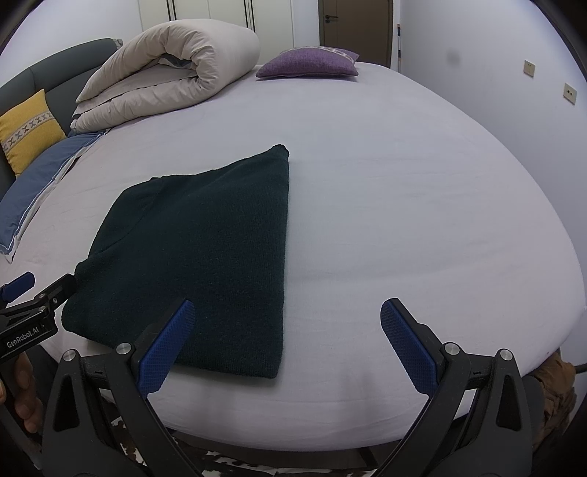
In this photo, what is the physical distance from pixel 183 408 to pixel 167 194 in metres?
0.258

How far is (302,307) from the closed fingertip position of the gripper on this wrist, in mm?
69

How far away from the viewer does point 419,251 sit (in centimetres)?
22.4

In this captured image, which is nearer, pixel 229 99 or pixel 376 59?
pixel 229 99

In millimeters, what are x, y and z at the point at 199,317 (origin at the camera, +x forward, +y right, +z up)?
(171, -72, -60)

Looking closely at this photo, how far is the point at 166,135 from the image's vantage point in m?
0.483

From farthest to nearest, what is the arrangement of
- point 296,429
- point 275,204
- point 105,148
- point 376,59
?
point 376,59 > point 105,148 > point 275,204 > point 296,429

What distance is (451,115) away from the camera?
0.488 metres

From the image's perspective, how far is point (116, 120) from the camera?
2.093 feet

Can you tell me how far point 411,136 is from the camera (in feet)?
1.283

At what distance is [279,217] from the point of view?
236 millimetres

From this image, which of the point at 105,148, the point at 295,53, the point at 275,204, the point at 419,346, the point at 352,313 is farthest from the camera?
the point at 295,53

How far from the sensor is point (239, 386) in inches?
5.97

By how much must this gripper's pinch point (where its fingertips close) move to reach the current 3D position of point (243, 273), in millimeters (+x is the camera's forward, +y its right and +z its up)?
(65, -40, 11)

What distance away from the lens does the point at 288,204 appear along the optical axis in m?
0.278

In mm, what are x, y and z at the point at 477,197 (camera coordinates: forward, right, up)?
(273, 309, 75)

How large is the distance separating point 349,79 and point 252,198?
2.575 feet

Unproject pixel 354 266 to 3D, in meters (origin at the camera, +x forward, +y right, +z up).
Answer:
(0.218, 0.065, -0.022)

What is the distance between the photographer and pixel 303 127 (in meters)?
0.425

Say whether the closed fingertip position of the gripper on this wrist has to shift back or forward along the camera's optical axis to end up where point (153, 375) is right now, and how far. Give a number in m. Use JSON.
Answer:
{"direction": "back", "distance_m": 0.068}

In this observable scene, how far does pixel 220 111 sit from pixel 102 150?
0.435 m

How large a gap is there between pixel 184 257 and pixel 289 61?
2.862ft

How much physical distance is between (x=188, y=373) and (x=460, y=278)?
287mm

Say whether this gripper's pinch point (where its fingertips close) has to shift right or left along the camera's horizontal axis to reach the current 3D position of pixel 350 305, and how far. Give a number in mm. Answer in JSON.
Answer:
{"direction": "right", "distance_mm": 54}

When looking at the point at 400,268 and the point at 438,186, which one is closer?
the point at 400,268

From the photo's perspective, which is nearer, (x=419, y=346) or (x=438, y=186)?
(x=419, y=346)

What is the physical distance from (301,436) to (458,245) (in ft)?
0.866
